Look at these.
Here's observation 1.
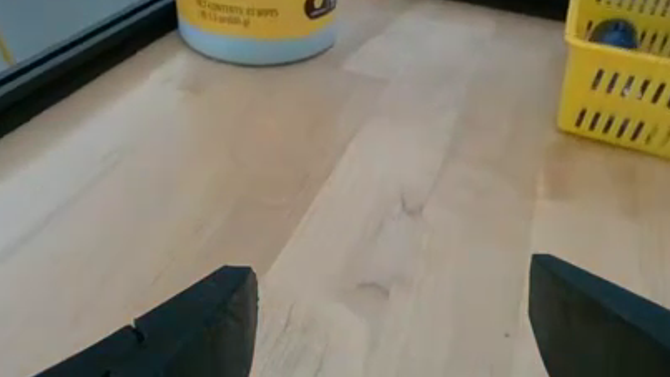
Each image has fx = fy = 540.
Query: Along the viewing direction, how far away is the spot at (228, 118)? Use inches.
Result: 11.4
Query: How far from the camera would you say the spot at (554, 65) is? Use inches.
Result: 14.2
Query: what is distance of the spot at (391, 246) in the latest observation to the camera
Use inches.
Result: 8.7
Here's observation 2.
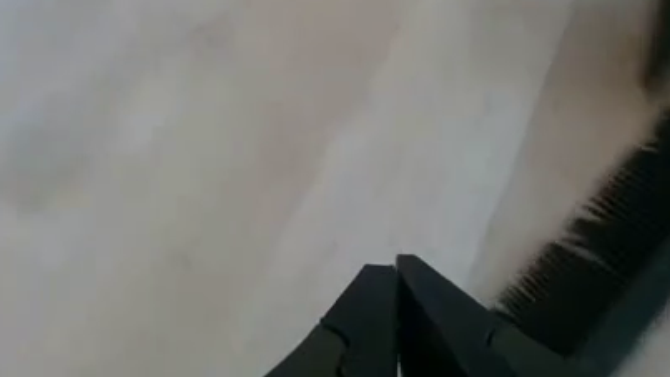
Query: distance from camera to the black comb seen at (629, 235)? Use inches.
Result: 5.0
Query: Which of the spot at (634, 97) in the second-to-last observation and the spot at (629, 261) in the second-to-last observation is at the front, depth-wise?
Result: spot at (629, 261) in the second-to-last observation
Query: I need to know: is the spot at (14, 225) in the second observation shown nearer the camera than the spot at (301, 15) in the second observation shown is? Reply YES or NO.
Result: YES
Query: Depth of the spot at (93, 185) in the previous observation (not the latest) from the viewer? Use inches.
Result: 9.6
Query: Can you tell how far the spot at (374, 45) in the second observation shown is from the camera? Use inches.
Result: 6.4
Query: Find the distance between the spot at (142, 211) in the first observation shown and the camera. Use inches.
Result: 9.1
